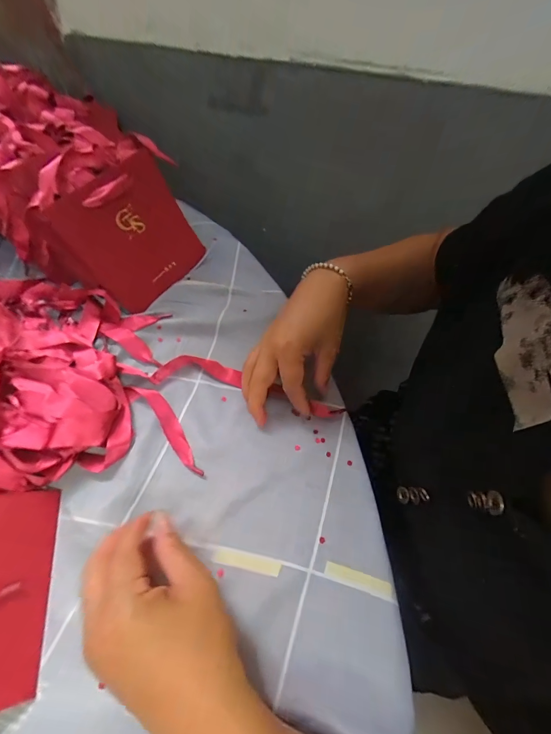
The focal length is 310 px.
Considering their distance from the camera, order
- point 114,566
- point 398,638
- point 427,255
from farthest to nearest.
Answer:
point 427,255 > point 398,638 > point 114,566

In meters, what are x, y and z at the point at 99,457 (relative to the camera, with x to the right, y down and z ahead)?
(-0.168, 0.087, 0.293)

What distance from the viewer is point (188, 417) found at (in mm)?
325

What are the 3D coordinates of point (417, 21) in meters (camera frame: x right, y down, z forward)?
(0.108, -0.263, 0.234)

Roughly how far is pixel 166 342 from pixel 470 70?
451mm

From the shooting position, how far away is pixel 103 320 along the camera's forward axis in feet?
1.245

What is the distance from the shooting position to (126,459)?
298 mm

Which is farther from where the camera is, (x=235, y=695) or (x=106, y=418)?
(x=106, y=418)

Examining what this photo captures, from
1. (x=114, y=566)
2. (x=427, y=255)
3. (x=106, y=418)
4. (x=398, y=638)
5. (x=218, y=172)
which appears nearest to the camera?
(x=114, y=566)

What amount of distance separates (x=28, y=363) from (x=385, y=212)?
575 millimetres

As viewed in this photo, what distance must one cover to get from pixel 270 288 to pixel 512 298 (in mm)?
276

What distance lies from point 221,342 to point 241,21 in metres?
0.422

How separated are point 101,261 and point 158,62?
0.301 m

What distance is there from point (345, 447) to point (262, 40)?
0.518m

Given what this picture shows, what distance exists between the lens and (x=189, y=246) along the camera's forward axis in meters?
0.424

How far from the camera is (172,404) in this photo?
0.330m

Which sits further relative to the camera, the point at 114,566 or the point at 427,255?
the point at 427,255

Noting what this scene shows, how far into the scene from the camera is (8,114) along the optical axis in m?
0.384

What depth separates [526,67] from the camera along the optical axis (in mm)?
342

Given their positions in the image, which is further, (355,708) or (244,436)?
(244,436)

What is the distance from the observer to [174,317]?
0.379 meters

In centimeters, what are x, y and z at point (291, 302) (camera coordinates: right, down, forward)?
(1.6, -6.6, 31.6)

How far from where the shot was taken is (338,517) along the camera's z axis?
0.927 feet
